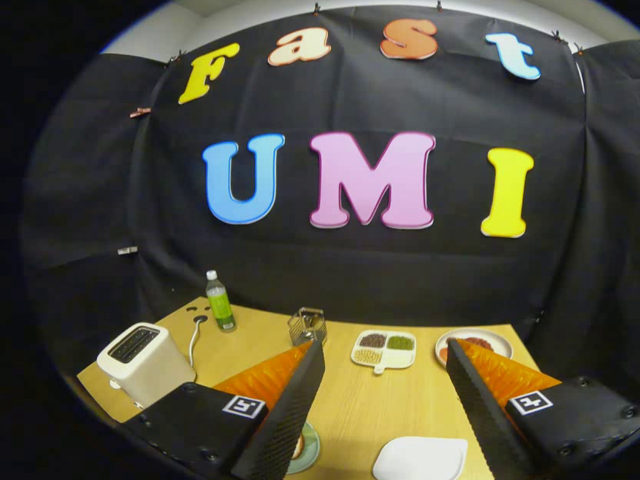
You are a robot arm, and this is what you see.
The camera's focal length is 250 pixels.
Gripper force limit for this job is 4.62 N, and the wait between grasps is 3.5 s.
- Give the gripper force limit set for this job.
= The gripper force limit is 4.62 N.
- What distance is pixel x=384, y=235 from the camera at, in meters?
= 0.71
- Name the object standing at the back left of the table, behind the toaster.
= A bottle with a green label
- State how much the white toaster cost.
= Can't tell from the photo.
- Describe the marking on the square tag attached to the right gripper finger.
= Black-and-white square marker pattern
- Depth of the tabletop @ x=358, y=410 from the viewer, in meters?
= 0.38
